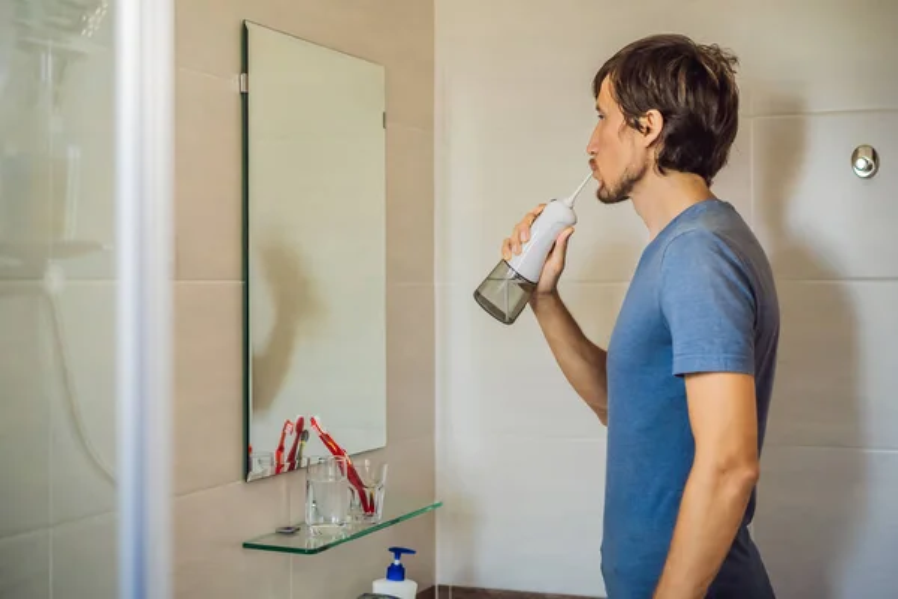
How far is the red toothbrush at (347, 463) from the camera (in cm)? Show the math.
Edges: (315, 416), (373, 515)
Physical size across the line of sight ≈ 18.1 cm
Apparent size = √((373 − 315)² + (515 − 416)²) = 115 px
Focal length ≈ 1020 px
Distance from the camera = focal length × physical size ÷ apparent size = 1020 × 18.1 ÷ 115 = 160.5 cm
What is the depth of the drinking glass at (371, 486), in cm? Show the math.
Edges: (369, 459), (364, 521)
Physical size across the line of sight ≈ 9.9 cm
Apparent size = √((369 − 364)² + (521 − 459)²) = 62 px
Distance from the camera = focal length × physical size ÷ apparent size = 1020 × 9.9 ÷ 62 = 162.9 cm
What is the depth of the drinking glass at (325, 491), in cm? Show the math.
Edges: (328, 457), (327, 534)
Physical size across the line of sight ≈ 11.8 cm
Apparent size = √((328 − 327)² + (534 − 457)²) = 77 px
Distance from the camera = focal length × physical size ÷ apparent size = 1020 × 11.8 ÷ 77 = 156.3 cm
